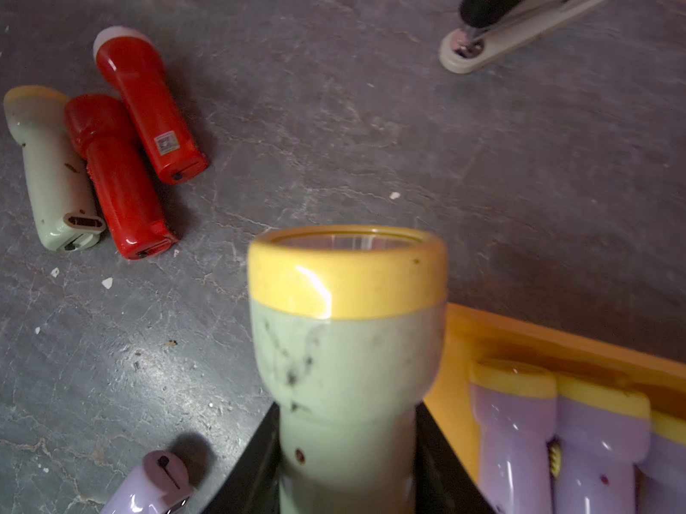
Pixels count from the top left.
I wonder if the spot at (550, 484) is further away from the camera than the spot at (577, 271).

nope

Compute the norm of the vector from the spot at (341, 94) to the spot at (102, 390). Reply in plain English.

They're about 0.291 metres apart.

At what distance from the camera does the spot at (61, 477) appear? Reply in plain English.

It's 0.209 metres away.

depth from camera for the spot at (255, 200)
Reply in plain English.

I'd say 0.239 metres.

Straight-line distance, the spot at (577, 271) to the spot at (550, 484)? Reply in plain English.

About 0.132 metres.

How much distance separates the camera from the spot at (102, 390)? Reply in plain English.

The depth is 0.218 metres.

